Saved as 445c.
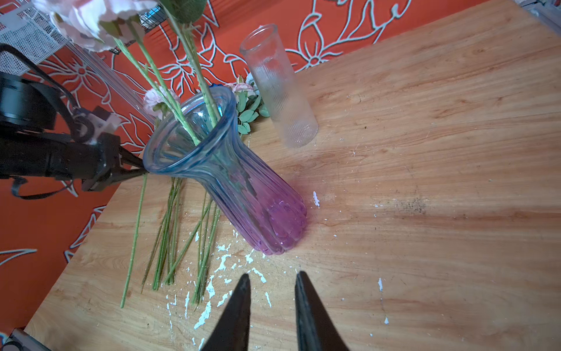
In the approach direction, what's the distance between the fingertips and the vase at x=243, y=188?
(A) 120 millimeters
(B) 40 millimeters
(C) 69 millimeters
A
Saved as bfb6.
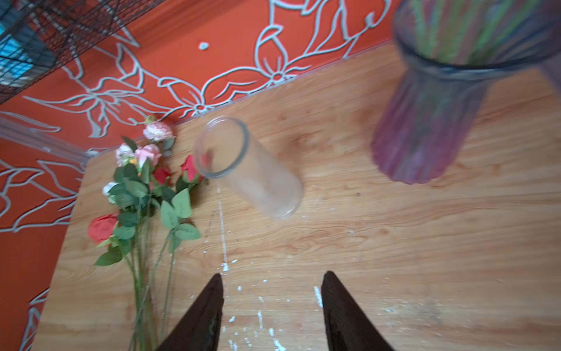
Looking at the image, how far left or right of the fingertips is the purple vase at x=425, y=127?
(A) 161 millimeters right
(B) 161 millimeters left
A
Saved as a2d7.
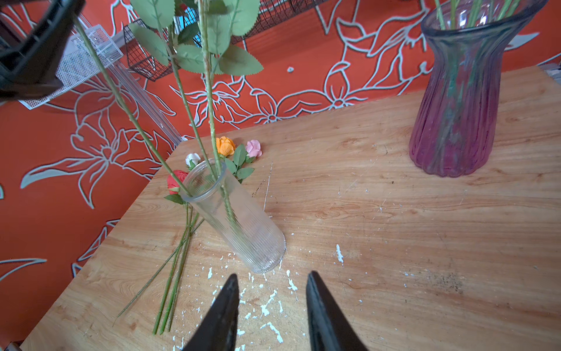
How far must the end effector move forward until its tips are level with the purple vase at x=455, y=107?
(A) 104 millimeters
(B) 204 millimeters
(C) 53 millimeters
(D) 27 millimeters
B
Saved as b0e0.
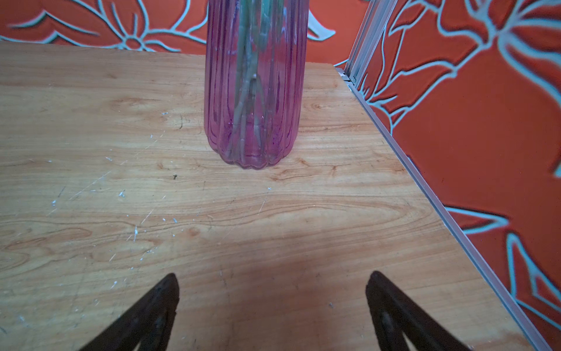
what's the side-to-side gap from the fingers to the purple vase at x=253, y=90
14 millimeters left
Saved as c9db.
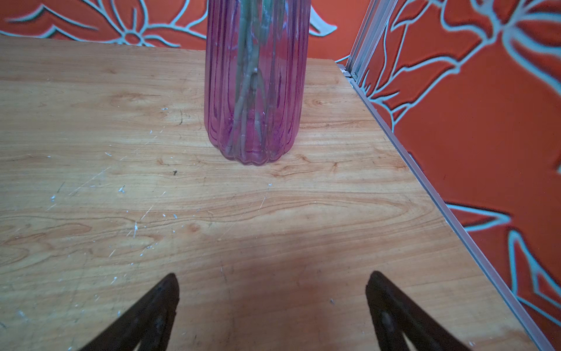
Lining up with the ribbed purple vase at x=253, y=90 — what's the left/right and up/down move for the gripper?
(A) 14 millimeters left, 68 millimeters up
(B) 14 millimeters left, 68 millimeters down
A
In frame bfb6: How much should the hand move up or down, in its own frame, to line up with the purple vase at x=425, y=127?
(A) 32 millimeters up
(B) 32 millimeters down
A
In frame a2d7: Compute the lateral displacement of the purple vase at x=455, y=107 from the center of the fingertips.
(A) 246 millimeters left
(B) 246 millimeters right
B
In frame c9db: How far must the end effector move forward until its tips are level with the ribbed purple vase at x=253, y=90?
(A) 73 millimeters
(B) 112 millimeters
B
